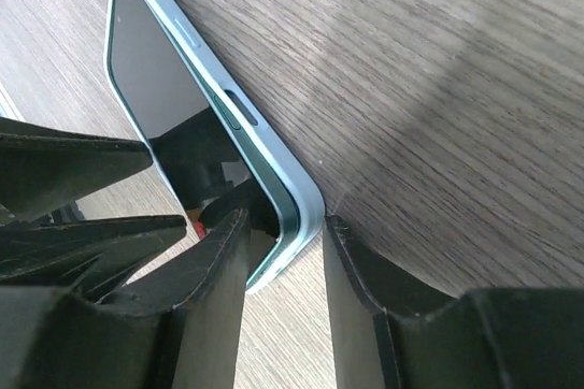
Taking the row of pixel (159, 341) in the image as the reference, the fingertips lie above it.
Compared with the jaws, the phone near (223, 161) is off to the left.
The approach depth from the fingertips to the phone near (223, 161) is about 32 millimetres.
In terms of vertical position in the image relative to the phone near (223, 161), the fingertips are further down.
